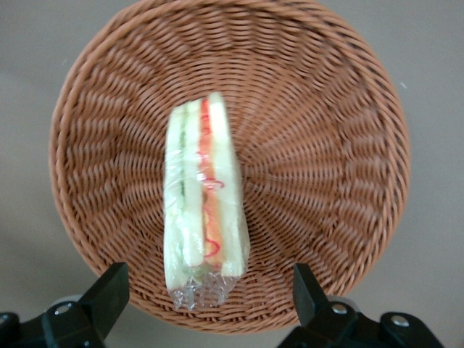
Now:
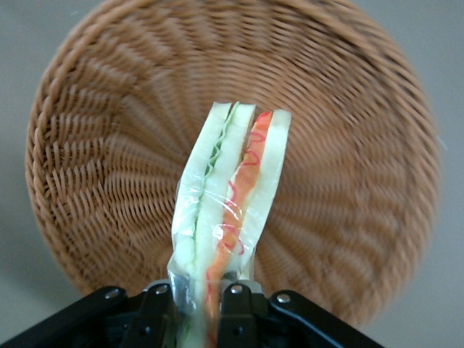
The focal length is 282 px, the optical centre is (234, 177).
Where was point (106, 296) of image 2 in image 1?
on the gripper
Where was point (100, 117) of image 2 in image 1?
[106, 142]
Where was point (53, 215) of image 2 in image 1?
[85, 234]
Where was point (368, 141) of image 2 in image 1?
[338, 99]
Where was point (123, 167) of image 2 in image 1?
[135, 181]
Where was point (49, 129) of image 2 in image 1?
[67, 160]
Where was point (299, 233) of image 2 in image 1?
[303, 198]
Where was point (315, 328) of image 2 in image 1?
on the gripper
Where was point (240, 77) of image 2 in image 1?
[215, 76]
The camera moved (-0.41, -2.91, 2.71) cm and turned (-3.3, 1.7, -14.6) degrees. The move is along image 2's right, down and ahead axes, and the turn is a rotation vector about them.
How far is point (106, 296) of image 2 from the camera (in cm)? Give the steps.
Same point in image 1: it moves with the camera, so can't triangulate
Depth ≈ 10.8 cm
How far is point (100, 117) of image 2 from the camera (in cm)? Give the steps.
Same point in image 1: (106, 142)
Lens distortion: small
Corrected for the turn = (106, 142) rotated by (3.3, -1.7, 14.6) degrees = (110, 92)
Parallax in y = 92 - 117 = -25 px
Pixels from centre = 92 - 177 = -85 px
Depth = (focal length × move down - pixels from centre × move ahead) / parallax = (282 × (-2.91) - (-85) × 2.71) / (-25) = (-820.62 - (-230.35)) / (-25) = -590.27 / (-25) = 23.6 cm
